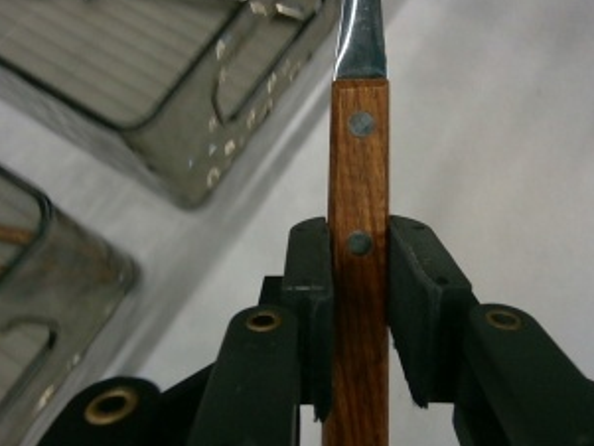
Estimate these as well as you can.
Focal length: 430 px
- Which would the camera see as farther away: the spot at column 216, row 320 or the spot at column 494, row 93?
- the spot at column 494, row 93
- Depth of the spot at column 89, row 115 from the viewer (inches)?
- 5.3 in
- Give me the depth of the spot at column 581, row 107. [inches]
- 8.6 in
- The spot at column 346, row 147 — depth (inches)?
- 3.3 in
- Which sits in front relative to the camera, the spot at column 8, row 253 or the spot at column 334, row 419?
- the spot at column 334, row 419
